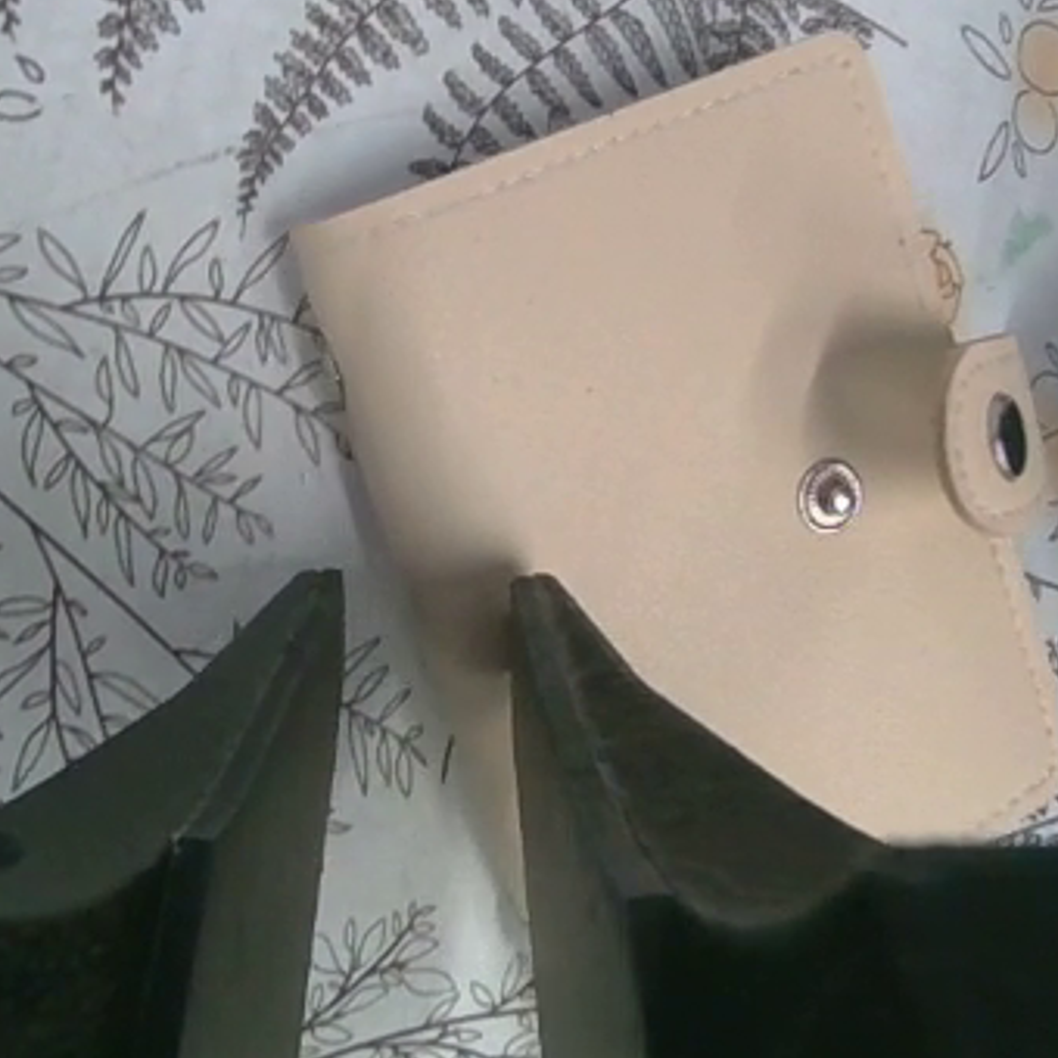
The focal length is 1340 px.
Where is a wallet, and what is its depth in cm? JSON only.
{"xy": [683, 415], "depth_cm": 15.5}
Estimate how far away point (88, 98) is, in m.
0.141
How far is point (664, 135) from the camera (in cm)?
15.3
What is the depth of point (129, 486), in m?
0.144
